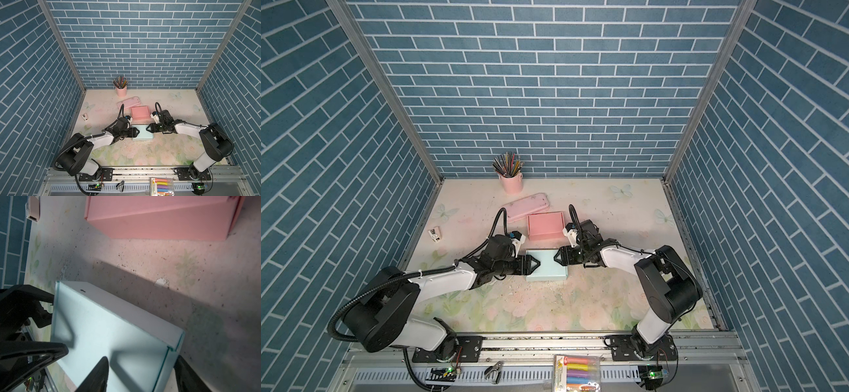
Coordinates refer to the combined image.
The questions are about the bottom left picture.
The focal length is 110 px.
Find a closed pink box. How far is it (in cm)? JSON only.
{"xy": [163, 218], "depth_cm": 9.0}
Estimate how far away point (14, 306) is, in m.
0.15
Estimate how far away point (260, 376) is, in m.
0.08
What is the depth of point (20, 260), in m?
0.47
